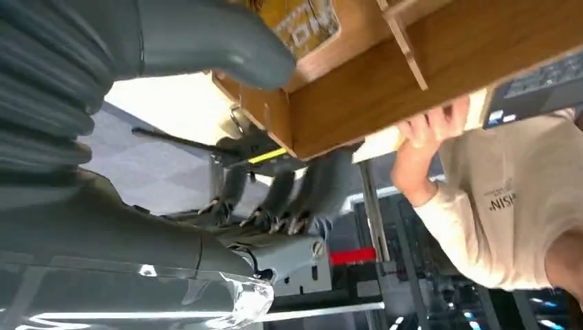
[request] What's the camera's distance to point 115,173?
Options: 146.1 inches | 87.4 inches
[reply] 87.4 inches
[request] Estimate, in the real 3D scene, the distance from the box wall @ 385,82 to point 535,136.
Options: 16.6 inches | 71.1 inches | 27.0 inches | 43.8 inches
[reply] 27.0 inches
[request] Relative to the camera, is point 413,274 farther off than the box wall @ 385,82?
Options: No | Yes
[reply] Yes
